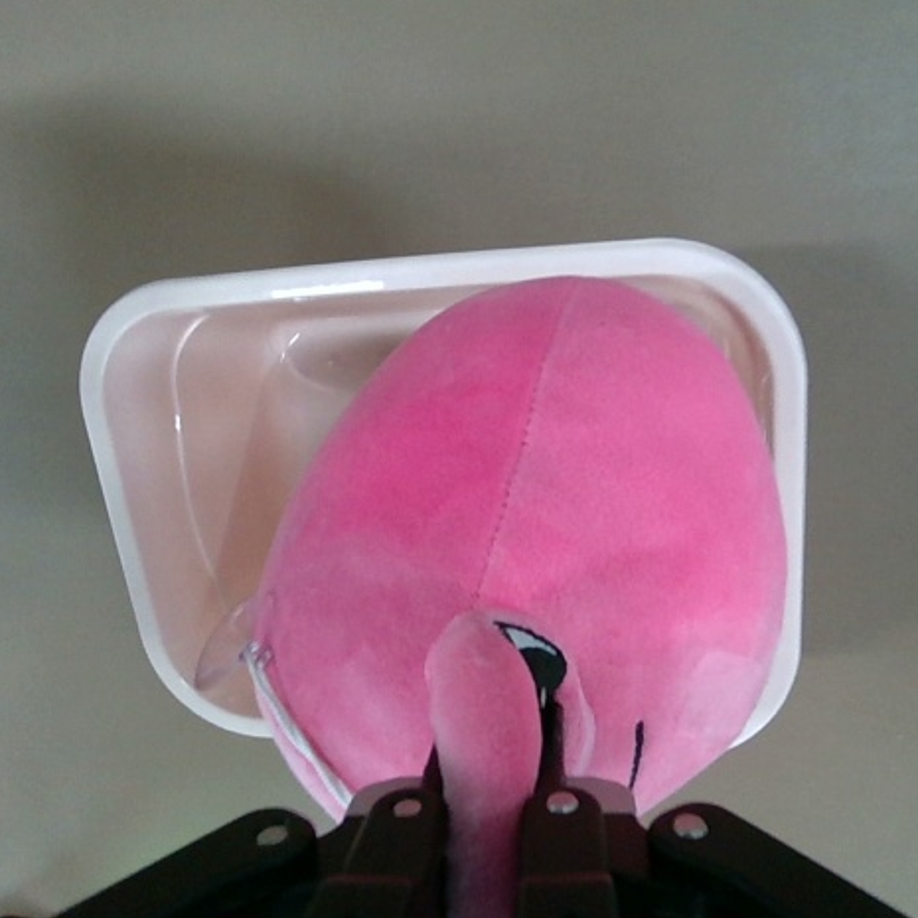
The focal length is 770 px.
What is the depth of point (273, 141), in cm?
44.4
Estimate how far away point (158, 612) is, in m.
0.385
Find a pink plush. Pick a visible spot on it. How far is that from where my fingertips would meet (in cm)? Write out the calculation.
Where the fingertips would meet: pixel (503, 743), depth ~ 16.4 cm
Pink plush: pixel (545, 482), depth ~ 18.5 cm
Forward = object depth - fingertip depth = 18.5 - 16.4 = 2.1 cm
Right of the fingertips ~ 0.9 cm
Down from the fingertips ~ -5.6 cm
Straight-line distance = sqrt(forward**2 + right**2 + down**2) = sqrt(2.1**2 + 0.9**2 + (-5.6)**2) = 6.0 cm
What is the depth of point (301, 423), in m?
0.487
